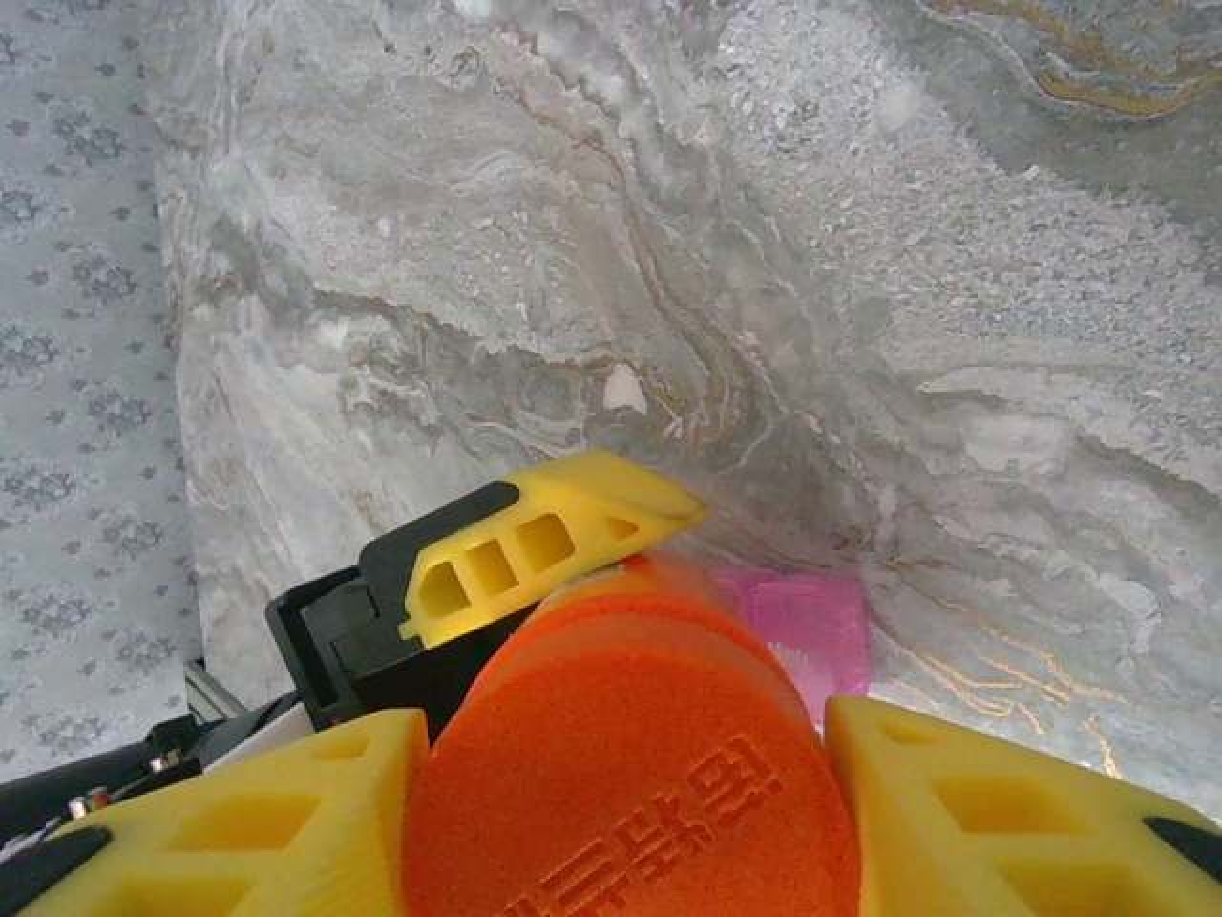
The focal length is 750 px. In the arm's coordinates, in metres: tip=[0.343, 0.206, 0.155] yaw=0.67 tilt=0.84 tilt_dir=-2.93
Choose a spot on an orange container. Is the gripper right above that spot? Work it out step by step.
Orange container: pixel (631, 765)
Where the gripper would land: (622, 741)
Offset right in the picture: about 0.012 m
Offset up in the picture: about 0.006 m (measured in the arm's xy plane; from this camera angle, the point appears below the landing spot)
Picture right, in the arm's axes = (cos(yaw), sin(yaw)) = (cos(0.67), sin(0.67)) = (0.784, 0.621)
Picture up, in the arm's axes = (-sin(yaw), cos(yaw)) = (-0.621, 0.784)
Move = offset right * picture right + offset up * picture up = 0.012 * (0.784, 0.621) + 0.006 * (-0.621, 0.784) = (0.006, 0.012) m
New position = tip + move = (0.343, 0.206) + (0.006, 0.012) = (0.349, 0.218) m
Length of the move = sqrt(0.006^2 + 0.012^2) = 0.013 m
Lined up (within 0.02 m)? 0.013 < 0.02, so yes
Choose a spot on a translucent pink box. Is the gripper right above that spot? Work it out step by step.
Translucent pink box: pixel (808, 616)
Where the gripper would land: (622, 741)
Offset right in the picture: about -0.044 m (measured in the arm's xy plane; from this camera angle, the point appears right of the landing spot)
Offset up in the picture: about -0.021 m (measured in the arm's xy plane; from this camera angle, the point appears above the landing spot)
Picture right, in the arm's axes = (cos(yaw), sin(yaw)) = (cos(0.67), sin(0.67)) = (0.784, 0.621)
Picture up, in the arm's axes = (-sin(yaw), cos(yaw)) = (-0.621, 0.784)
Move = offset right * picture right + offset up * picture up = -0.044 * (0.784, 0.621) + (-0.021) * (-0.621, 0.784) = (-0.021, -0.044) m
New position = tip + move = (0.343, 0.206) + (-0.021, -0.044) = (0.322, 0.162) m
Length of the move = sqrt((-0.021)^2 + (-0.044)^2) = 0.049 m
Lined up (within 0.02 m)? 0.049 >= 0.02, so no
